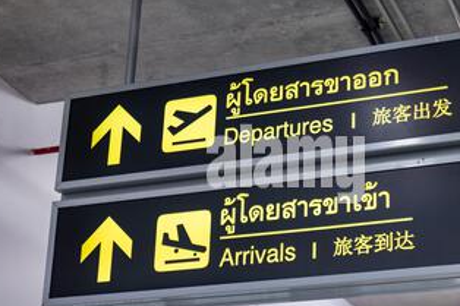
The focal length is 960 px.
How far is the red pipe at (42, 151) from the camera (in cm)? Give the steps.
Edge pixels: (30, 152), (59, 148)
Physical size ≈ 17.9 cm
Size in pixels = √((59 − 30)² + (152 − 148)²) = 29 px
Depth = focal length × physical size / size in pixels = 960 × 17.9 / 29 = 592.6 cm
